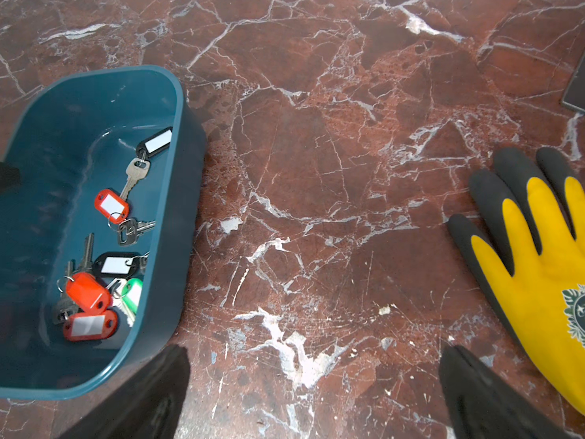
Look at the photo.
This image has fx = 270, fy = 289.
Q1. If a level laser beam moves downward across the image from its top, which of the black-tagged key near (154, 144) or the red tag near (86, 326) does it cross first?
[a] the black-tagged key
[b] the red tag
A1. a

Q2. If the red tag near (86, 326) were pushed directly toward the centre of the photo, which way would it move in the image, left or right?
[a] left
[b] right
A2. b

